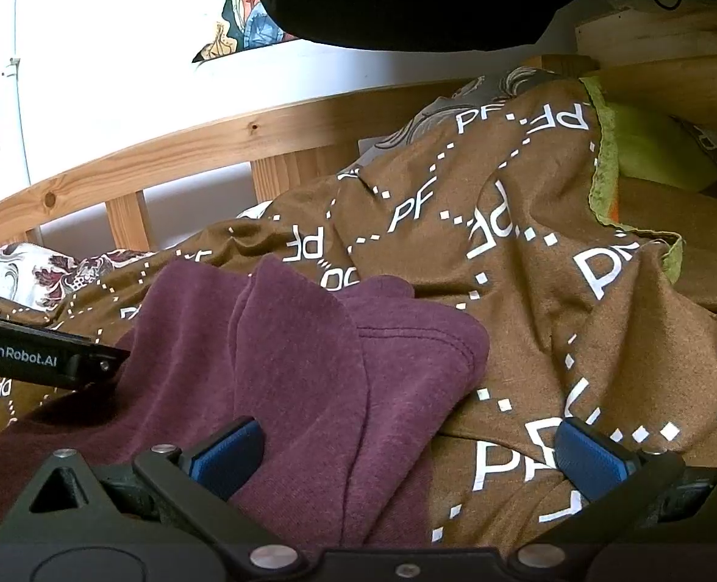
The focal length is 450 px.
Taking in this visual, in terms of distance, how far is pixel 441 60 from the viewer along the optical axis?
0.49m

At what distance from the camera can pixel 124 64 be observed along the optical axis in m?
0.48

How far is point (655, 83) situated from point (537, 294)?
0.28 metres

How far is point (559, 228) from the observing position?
0.17 meters

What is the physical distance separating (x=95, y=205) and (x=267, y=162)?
0.737 ft

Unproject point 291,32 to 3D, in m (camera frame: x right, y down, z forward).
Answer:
(-0.049, -0.173, 0.266)

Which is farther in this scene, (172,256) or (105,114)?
(105,114)

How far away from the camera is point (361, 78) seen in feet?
1.63

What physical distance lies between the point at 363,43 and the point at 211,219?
29.7cm

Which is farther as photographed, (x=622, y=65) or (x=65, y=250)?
(x=65, y=250)

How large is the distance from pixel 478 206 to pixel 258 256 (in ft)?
0.54

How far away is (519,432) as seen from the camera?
0.13m

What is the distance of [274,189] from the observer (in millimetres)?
473

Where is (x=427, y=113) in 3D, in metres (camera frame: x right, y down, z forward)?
(0.055, -0.149, 0.354)

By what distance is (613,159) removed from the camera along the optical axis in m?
0.19

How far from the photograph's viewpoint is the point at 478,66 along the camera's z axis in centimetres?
48.8

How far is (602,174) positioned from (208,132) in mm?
398

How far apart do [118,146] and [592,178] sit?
0.55 metres

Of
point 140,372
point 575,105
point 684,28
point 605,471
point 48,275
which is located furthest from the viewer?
point 48,275

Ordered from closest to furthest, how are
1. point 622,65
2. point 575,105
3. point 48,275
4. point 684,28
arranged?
1. point 575,105
2. point 684,28
3. point 622,65
4. point 48,275

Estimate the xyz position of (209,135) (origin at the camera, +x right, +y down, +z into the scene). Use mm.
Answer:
(-164, -167, 450)

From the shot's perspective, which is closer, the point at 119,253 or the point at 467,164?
the point at 467,164

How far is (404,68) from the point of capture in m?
0.49
